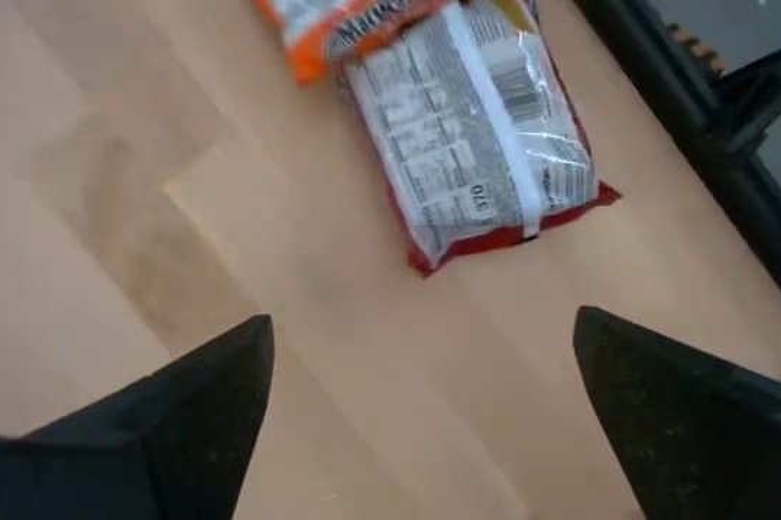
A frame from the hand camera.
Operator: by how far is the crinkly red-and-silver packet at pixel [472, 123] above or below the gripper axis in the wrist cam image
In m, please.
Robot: up: 0.039 meters
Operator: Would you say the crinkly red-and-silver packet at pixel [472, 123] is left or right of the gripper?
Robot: right
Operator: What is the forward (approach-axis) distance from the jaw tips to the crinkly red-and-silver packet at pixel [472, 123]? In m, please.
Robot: approximately 0.138 meters
